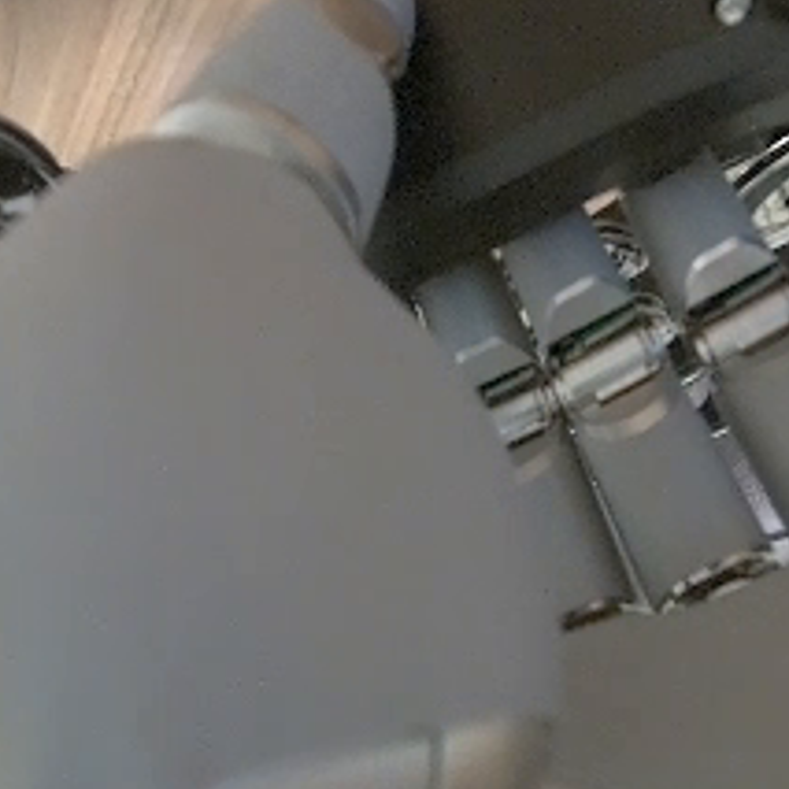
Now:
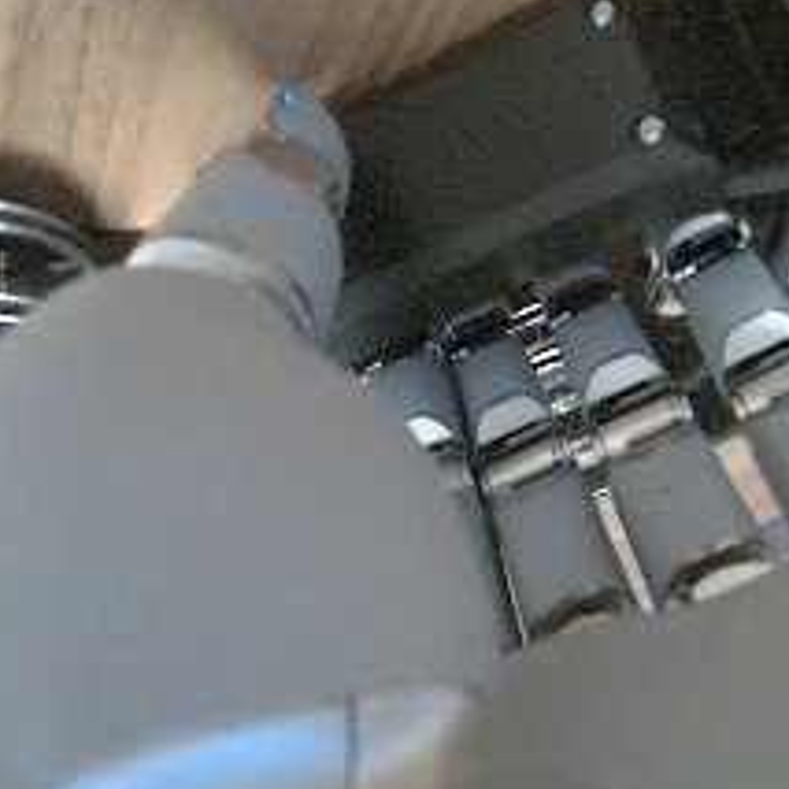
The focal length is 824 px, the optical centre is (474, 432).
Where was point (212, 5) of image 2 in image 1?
out of view
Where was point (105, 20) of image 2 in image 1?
out of view
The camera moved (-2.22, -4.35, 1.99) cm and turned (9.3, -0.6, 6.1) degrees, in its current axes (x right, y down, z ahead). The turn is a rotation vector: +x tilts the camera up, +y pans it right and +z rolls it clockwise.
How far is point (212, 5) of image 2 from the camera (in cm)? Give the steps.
In image 1: out of view, so can't triangulate
Estimated depth ≈ 13.2 cm
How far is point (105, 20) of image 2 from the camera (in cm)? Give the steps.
In image 1: out of view, so can't triangulate
Estimated depth ≈ 12.9 cm
